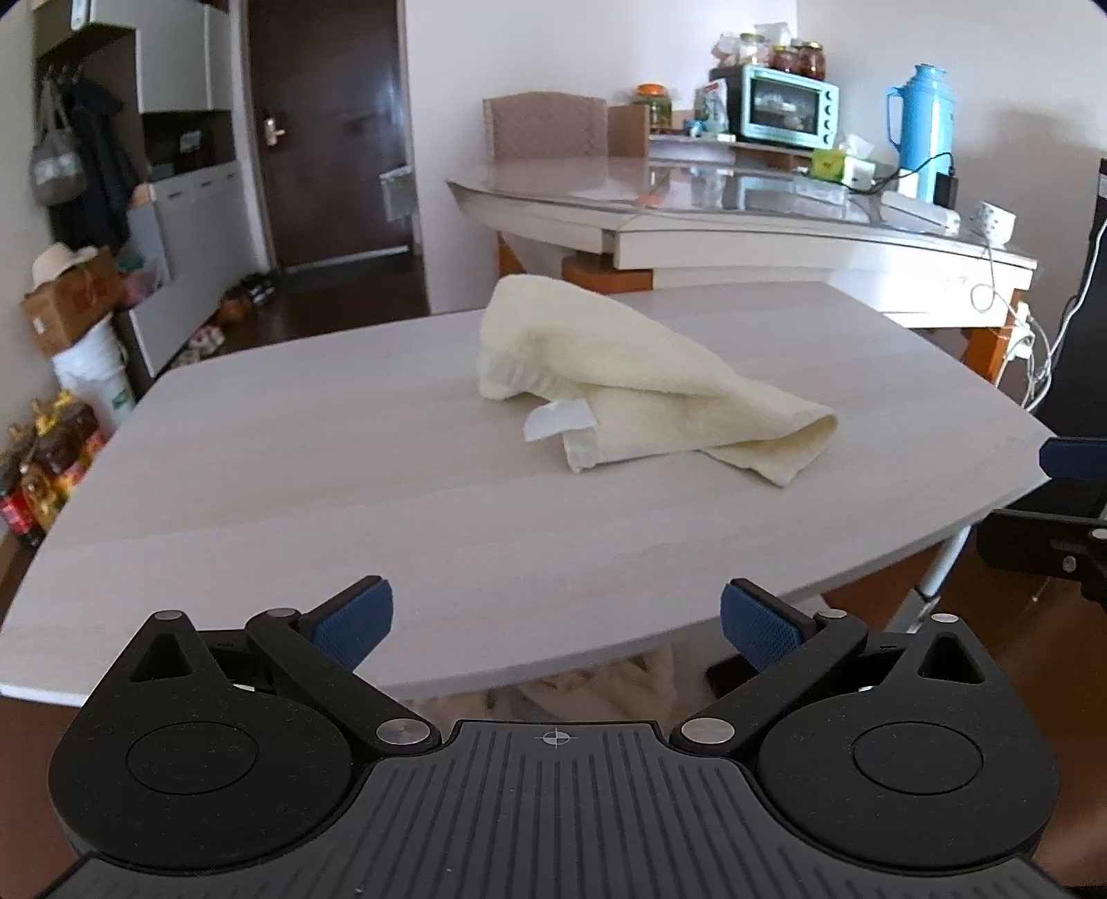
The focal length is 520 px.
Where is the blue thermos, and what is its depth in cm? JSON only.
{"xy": [924, 122], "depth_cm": 70.9}
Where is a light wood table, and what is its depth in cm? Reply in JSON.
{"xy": [346, 485], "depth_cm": 28.1}
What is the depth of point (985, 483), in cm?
25.7
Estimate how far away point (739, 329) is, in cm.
44.9
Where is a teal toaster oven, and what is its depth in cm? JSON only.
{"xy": [789, 115], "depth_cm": 151.3}
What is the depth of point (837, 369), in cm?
38.4
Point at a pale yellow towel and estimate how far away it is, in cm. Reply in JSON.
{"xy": [623, 374], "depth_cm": 29.2}
